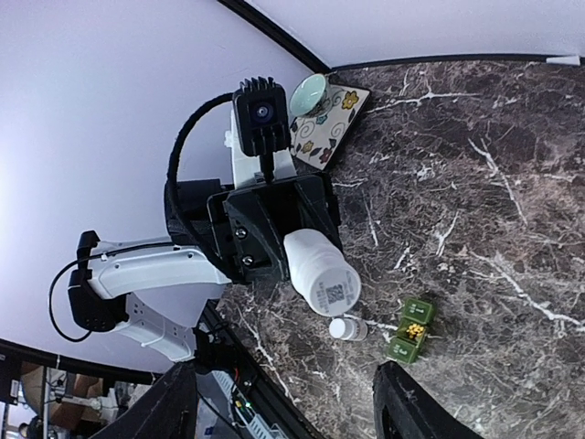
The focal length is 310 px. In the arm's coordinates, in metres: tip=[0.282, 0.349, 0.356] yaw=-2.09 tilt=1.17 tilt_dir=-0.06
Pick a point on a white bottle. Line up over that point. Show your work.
White bottle: pixel (327, 283)
Going straight down, the gripper lands at: (490, 359)
Offset right in the image ≈ -0.003 m
Offset up in the image ≈ 0.041 m
Image right, in the arm's axes = (cos(yaw), sin(yaw)) = (cos(-2.09), sin(-2.09)) = (-0.496, -0.868)
Image up, in the arm's axes = (-sin(yaw), cos(yaw)) = (0.868, -0.496)
Move = offset right × image right + offset up × image up = -0.003 × (-0.496, -0.868) + 0.041 × (0.868, -0.496) = (0.037, -0.018) m
Target = tip + move = (0.282, 0.349) + (0.037, -0.018) = (0.319, 0.331) m
Distance to move = √(0.037² + (-0.018)²) = 0.041 m
Lined up before moving (within 0.02 m)? 0.041 ≥ 0.02, so no
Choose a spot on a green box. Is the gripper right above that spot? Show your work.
Green box: pixel (417, 310)
Going straight down, the gripper lands at: (490, 359)
Offset right in the image ≈ -0.084 m
Offset up in the image ≈ 0.083 m
Image right, in the arm's axes = (cos(yaw), sin(yaw)) = (cos(-2.09), sin(-2.09)) = (-0.496, -0.868)
Image up, in the arm's axes = (-sin(yaw), cos(yaw)) = (0.868, -0.496)
Move = offset right × image right + offset up × image up = -0.084 × (-0.496, -0.868) + 0.083 × (0.868, -0.496) = (0.114, 0.032) m
Target = tip + move = (0.282, 0.349) + (0.114, 0.032) = (0.396, 0.381) m
Distance to move = √(0.114² + 0.032²) = 0.118 m
Lined up (within 0.02 m)? 0.118 ≥ 0.02, so no
